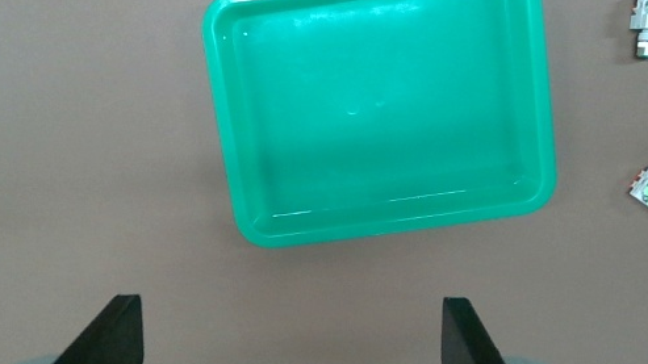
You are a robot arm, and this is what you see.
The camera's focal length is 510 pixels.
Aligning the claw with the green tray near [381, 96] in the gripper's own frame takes 3 inches to the right and 2 inches up.
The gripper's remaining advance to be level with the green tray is 15 inches.
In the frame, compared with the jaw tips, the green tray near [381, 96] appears higher.
